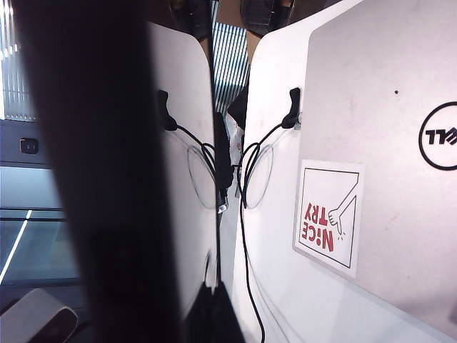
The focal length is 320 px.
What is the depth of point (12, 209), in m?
2.89
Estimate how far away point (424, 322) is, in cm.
20.0
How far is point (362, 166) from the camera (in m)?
0.25
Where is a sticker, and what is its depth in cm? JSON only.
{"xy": [330, 186], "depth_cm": 28.9}
